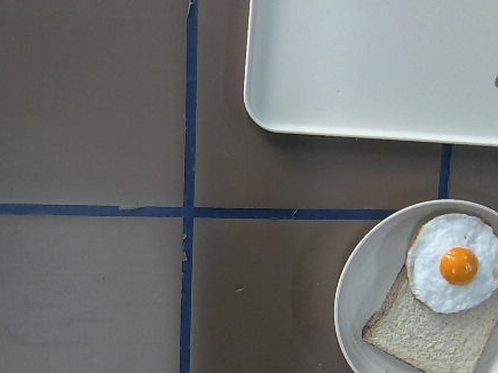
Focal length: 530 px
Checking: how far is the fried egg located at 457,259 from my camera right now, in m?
0.475 meters.
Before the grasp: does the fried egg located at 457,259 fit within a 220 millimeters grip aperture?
Yes.
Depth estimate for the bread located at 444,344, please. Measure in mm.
499 millimeters.
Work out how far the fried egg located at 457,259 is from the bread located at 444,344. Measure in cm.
8.5 centimeters.
